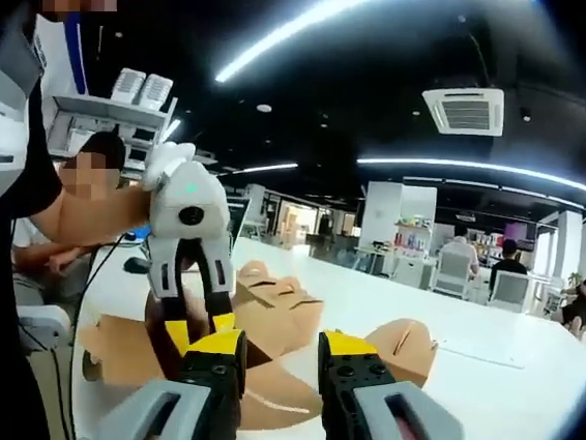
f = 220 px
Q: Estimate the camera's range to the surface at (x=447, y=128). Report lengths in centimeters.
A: about 198.4 centimeters
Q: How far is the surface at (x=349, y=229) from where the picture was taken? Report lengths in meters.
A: about 5.168 meters
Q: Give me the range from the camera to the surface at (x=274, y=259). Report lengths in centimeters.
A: about 110.7 centimeters
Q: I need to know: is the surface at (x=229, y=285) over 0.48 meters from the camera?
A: no
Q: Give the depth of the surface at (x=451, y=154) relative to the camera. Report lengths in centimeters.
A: about 279.1 centimeters
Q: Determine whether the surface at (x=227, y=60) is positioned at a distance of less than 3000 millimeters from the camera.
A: yes
